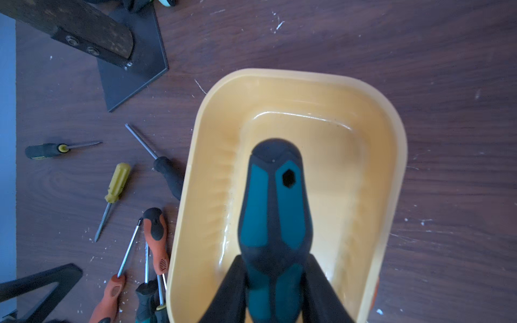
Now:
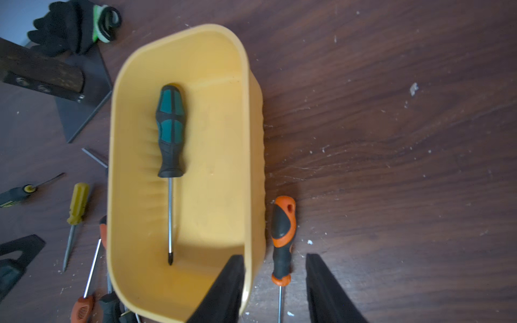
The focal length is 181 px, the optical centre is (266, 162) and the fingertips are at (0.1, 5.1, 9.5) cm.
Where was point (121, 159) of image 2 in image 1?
[196, 183]
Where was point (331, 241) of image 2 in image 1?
[405, 319]
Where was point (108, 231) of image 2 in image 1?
[173, 251]
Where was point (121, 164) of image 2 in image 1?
[195, 188]
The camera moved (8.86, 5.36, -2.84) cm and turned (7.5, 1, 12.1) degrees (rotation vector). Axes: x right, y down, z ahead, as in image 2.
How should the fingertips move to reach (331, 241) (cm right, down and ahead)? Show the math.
Match in image 1: (405, 319)
Lens distortion: small
Without the rotation = (405, 319) rotated by (-7.5, -1, -12.1) degrees = (452, 325)
Parallax in x = 452 - 331 = 121 px
Pixels from centre = 452 - 266 = 186 px
Depth = (focal length · move right - pixels from centre · move ahead) / parallax = (181 · 8.86 - 186 · (-2.84)) / 121 = (1603.66 - (-528.24)) / 121 = 2131.9 / 121 = 17.6 cm
Right of the camera ≈ 6.2 cm
Down from the camera ≈ 7.1 cm
From the fingertips = (right, down, depth) - fingertips = (6.2, 7.1, 17.6) - (0.1, 5.1, 9.5) = (6.1, 2.0, 8.1) cm
Between the fingers? no
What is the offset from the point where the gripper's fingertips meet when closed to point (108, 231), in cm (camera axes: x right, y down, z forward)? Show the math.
Match in image 1: (173, 251)
Lens distortion: small
Without the rotation = (173, 251) rotated by (-7.5, -1, -12.1) degrees = (186, 304)
Parallax in x = 186 - 108 = 78 px
Pixels from centre = 186 - 266 = -80 px
Depth = (focal length · move right - pixels from centre · move ahead) / parallax = (181 · 8.86 - (-80) · (-2.84)) / 78 = (1603.66 - 227.2) / 78 = 1376.46 / 78 = 17.6 cm
Right of the camera ≈ -15.5 cm
Down from the camera ≈ 6.2 cm
From the fingertips = (right, down, depth) - fingertips = (-15.5, 6.2, 17.6) - (0.1, 5.1, 9.5) = (-15.6, 1.1, 8.1) cm
Between the fingers? no
